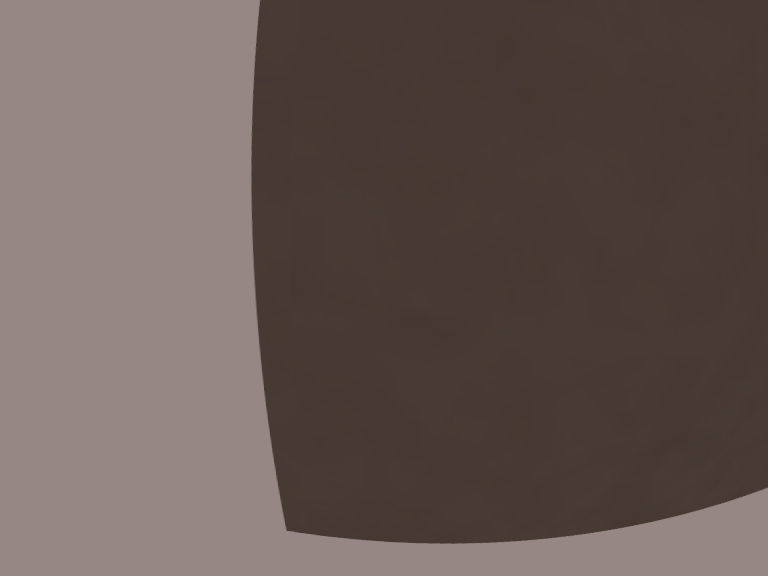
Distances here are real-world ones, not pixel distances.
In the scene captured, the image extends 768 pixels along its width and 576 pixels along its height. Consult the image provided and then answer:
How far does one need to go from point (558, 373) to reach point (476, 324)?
0.325m

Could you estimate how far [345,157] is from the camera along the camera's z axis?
0.883 meters

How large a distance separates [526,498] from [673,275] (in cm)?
98.8

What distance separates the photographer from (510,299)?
1.008 metres

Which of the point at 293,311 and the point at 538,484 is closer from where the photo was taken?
the point at 293,311

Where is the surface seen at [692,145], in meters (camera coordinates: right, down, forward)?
(0.847, -0.391, 0.808)

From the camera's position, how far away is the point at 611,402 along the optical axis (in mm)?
1140

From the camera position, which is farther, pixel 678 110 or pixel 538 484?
pixel 538 484

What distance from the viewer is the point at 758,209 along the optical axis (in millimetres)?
853

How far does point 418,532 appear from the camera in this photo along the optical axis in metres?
1.435

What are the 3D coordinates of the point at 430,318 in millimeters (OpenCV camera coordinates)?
(122, 80, 1037)

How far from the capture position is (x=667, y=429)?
3.928 ft

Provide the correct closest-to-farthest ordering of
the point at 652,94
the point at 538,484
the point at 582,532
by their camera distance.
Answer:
the point at 652,94 → the point at 538,484 → the point at 582,532

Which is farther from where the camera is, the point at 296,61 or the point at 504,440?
the point at 504,440

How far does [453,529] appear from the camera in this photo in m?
1.423

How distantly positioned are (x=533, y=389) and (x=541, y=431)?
0.640 ft

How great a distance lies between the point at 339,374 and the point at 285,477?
54.6 centimetres

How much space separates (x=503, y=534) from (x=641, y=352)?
0.993 meters

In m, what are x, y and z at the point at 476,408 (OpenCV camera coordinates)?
(0.283, 0.369, 1.153)

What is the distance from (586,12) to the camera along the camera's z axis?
2.319 feet

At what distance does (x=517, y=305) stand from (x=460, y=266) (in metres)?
0.195

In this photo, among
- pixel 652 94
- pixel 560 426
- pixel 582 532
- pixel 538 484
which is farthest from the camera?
pixel 582 532

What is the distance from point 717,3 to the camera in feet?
2.057
